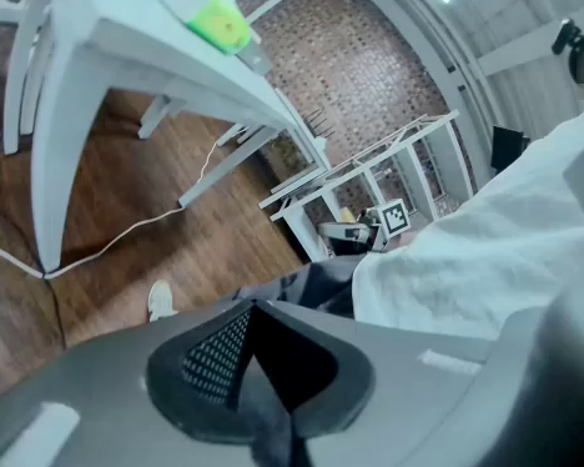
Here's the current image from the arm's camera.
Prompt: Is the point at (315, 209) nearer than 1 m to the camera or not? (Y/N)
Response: N

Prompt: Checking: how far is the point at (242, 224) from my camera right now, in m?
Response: Approximately 1.474 m

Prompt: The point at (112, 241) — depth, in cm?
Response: Approximately 56.4 cm

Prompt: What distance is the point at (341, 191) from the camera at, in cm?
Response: Approximately 238.0 cm

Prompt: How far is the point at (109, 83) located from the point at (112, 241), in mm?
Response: Approximately 760 mm

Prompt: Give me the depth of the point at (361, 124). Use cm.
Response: Approximately 201.3 cm

